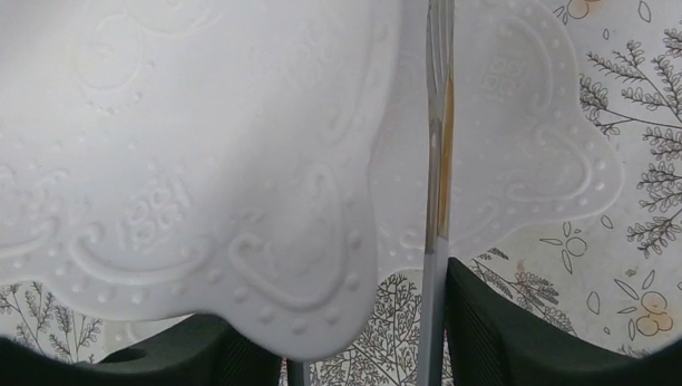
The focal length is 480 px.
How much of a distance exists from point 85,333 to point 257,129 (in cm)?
23.8

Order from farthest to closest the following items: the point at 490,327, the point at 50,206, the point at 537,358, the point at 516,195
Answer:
the point at 516,195 > the point at 50,206 > the point at 490,327 > the point at 537,358

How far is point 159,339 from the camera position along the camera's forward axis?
0.09 metres

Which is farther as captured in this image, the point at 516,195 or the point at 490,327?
the point at 516,195

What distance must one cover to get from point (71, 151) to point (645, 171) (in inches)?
7.99

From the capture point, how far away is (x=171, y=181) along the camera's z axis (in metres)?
0.10

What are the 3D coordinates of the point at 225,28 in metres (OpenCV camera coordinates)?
(-0.024, -0.034, 0.101)

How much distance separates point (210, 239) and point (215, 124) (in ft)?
0.08

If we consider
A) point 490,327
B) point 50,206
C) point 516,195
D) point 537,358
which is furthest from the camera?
point 516,195

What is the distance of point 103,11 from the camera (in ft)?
0.39

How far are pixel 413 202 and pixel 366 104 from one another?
5.12 inches

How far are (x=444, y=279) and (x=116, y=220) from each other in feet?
0.26

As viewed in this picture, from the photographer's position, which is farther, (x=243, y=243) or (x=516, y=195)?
(x=516, y=195)

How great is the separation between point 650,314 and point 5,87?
23.0cm

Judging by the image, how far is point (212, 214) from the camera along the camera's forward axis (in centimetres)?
9.6

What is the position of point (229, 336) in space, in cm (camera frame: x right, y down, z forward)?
(-2.0, 2.6, 8.7)

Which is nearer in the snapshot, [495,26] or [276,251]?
[276,251]

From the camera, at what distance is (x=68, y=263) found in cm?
10.5

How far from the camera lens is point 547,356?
2.70 inches

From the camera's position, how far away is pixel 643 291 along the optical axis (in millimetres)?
185

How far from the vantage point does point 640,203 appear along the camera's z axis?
7.43 inches

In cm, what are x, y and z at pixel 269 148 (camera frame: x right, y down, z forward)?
(-1.3, -0.8, 9.2)

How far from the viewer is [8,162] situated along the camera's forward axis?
0.404ft
